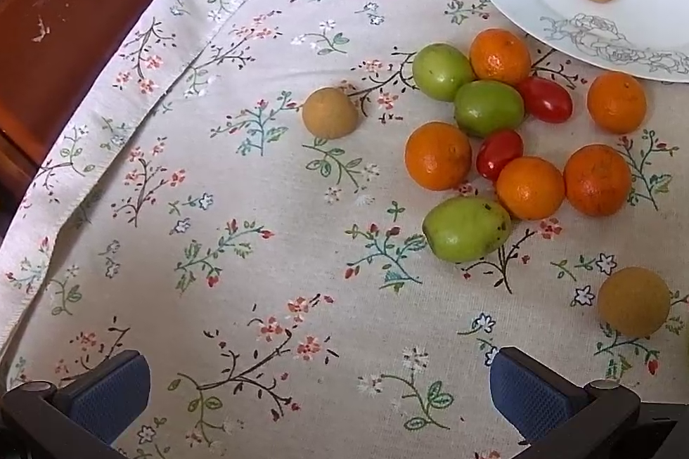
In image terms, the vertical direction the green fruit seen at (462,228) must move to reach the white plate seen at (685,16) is up.
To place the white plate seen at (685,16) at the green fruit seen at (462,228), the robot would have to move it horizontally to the left in the image.
